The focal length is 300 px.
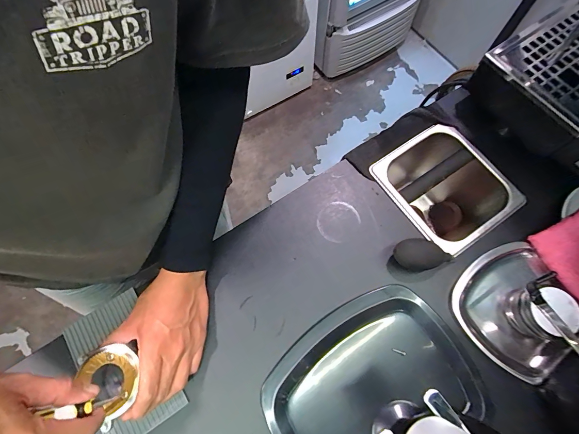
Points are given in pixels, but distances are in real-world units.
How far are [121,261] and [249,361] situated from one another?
0.195m

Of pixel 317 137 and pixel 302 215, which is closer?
pixel 302 215

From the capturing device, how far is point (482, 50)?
4.701ft

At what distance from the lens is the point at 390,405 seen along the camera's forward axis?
14.35 inches

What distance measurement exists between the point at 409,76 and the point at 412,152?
4.708 feet

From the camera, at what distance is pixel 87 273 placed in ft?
1.135

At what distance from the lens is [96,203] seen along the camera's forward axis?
0.270m

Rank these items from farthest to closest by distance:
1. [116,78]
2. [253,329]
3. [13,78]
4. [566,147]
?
[566,147] > [253,329] > [116,78] > [13,78]

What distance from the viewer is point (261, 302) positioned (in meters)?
0.405

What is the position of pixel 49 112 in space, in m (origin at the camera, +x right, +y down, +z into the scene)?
(-0.145, -0.063, 0.184)

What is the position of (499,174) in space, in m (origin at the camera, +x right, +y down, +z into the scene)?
(0.321, -0.064, 0.464)

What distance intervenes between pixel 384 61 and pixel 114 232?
6.146 feet

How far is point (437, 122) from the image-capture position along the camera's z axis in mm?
489

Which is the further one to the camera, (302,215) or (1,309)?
(1,309)

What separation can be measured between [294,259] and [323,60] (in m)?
1.482

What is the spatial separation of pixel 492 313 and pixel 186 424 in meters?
0.426

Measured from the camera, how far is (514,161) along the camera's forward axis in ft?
1.744

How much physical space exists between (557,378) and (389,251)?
229 millimetres

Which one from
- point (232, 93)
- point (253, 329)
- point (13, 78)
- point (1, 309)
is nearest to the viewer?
point (13, 78)

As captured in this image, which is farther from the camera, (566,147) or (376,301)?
(566,147)

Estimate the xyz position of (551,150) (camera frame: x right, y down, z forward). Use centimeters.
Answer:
(40.7, -10.3, 47.2)

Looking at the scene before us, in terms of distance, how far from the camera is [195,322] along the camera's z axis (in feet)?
1.214

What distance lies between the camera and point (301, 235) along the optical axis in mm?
439
